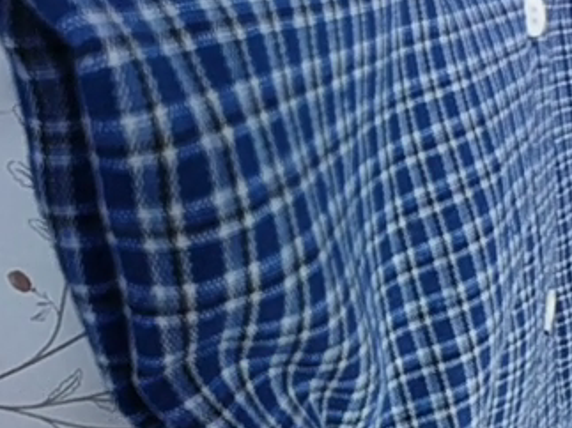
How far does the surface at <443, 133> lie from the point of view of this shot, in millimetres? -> 133 mm from the camera.
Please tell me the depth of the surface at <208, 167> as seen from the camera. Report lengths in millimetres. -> The camera is 76 mm from the surface at <208, 167>.
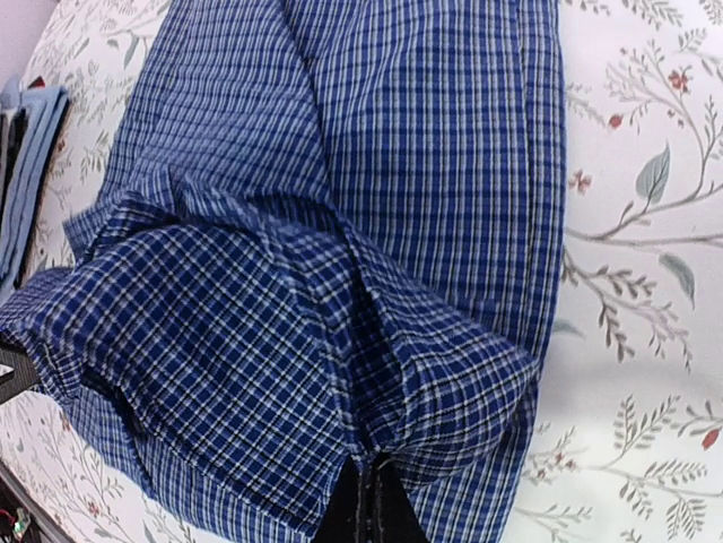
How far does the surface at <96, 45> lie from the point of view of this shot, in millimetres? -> 288 mm from the camera.
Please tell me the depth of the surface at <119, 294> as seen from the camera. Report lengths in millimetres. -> The camera is 124 mm from the surface at <119, 294>.
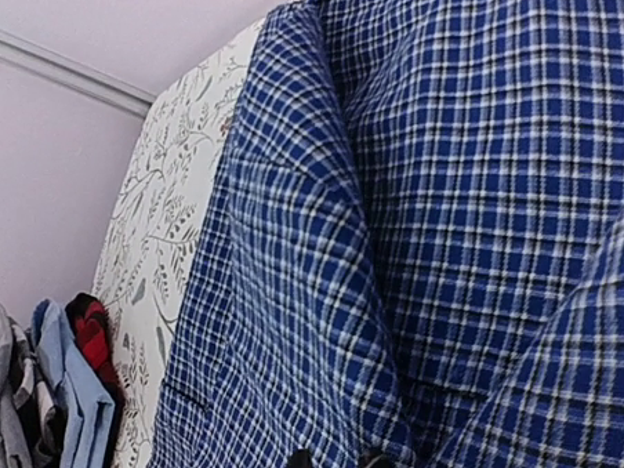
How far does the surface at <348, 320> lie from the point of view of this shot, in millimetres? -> 103 mm from the camera.
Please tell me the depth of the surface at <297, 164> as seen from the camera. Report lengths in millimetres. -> The camera is 124 mm from the surface at <297, 164>.
